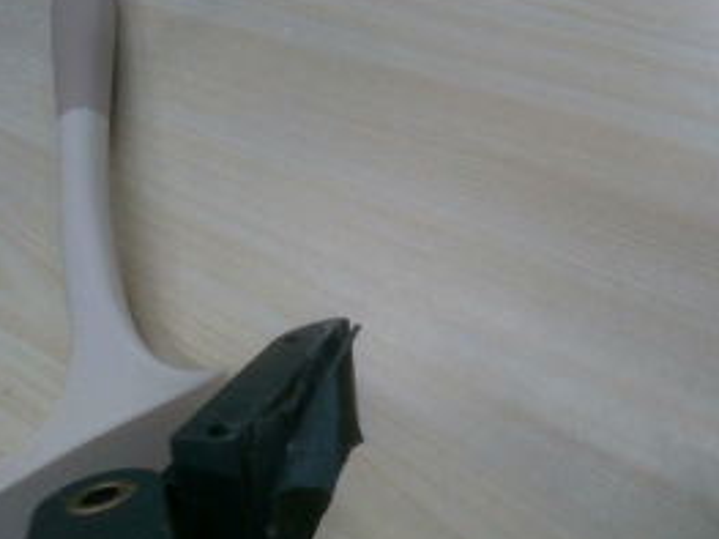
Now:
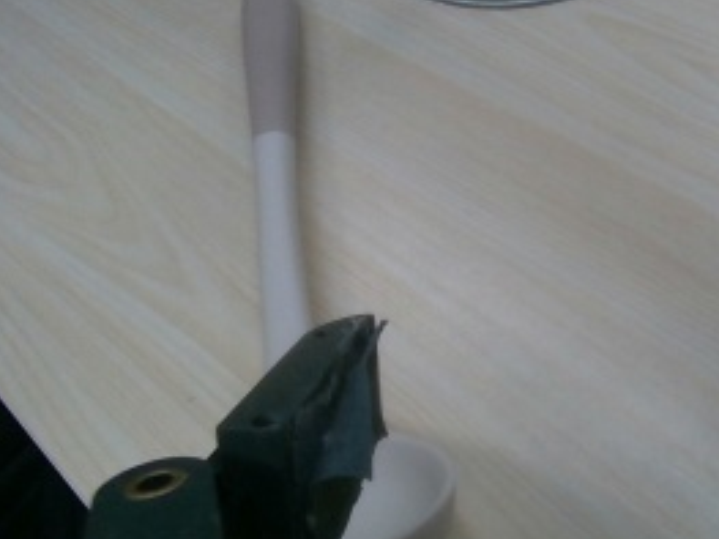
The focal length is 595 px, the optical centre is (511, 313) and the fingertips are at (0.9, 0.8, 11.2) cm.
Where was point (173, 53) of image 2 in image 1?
out of view
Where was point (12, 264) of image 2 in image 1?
out of view
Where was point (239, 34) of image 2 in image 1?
[50, 32]
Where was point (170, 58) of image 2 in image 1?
out of view
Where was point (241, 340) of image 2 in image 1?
[61, 324]
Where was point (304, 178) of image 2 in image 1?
[118, 153]
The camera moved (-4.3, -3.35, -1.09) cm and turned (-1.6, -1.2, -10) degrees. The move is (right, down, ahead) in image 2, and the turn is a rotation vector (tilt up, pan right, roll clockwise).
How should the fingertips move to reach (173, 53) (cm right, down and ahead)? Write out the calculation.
In image 1: out of view, so can't triangulate
Depth: about 26.4 cm
Right of the camera: about -15.1 cm
Down from the camera: about -11.7 cm
From the fingertips = (right, down, depth) - fingertips = (-15.1, -11.7, 26.4) - (0.9, 0.8, 11.2) = (-16.0, -12.5, 15.2) cm
Between the fingers? no
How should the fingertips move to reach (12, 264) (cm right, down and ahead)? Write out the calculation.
In image 1: out of view, so can't triangulate
Depth: about 21.4 cm
Right of the camera: about -18.2 cm
Down from the camera: about -1.8 cm
From the fingertips = (right, down, depth) - fingertips = (-18.2, -1.8, 21.4) - (0.9, 0.8, 11.2) = (-19.1, -2.6, 10.2) cm
Between the fingers? no
